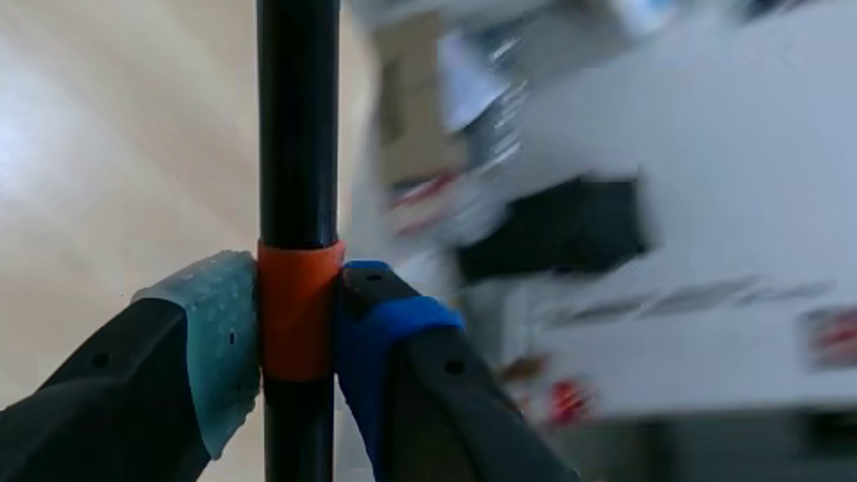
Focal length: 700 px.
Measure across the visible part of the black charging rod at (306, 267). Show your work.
True size ~ 1.3 cm
Opposite edges: (257, 268), (336, 267)
Apparent size = sqrt((336 - 257)**2 + (268 - 267)**2) = 79 px
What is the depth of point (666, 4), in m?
2.084
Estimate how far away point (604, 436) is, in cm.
353.3
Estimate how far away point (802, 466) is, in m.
3.990
